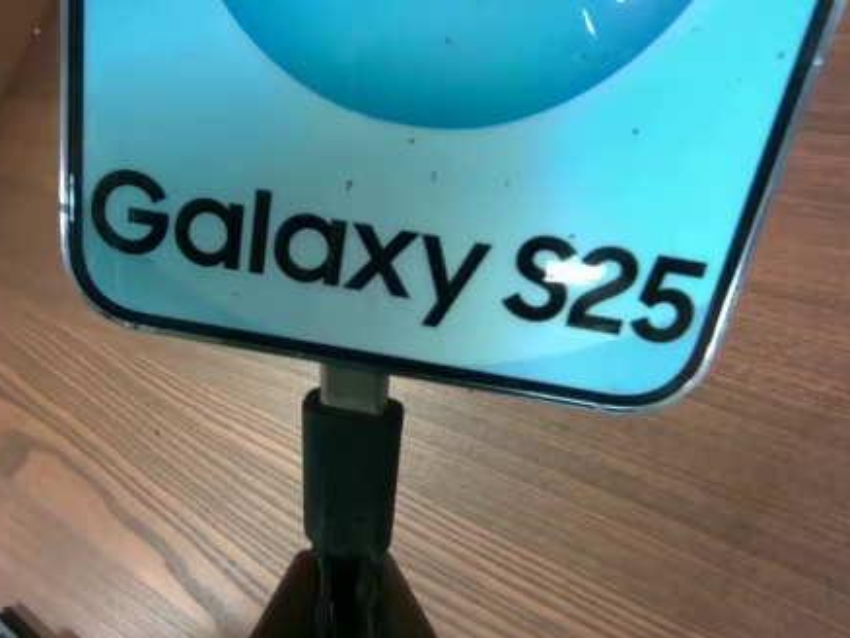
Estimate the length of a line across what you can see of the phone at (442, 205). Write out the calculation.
Real size ~ 7.0 cm
Edge pixels: (63, 205), (767, 205)
Apparent size = 767 - 63 = 704 px
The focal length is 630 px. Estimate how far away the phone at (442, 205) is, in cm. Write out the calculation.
Distance from the camera = focal length * real size / apparent size = 630 * 7.0 / 704 = 6.3 cm
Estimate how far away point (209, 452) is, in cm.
47.5
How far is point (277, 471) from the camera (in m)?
0.443
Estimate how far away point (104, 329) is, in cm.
56.8
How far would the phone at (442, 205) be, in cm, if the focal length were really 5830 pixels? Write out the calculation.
Distance from the camera = focal length * real size / apparent size = 5830 * 7.0 / 704 = 58.0 cm
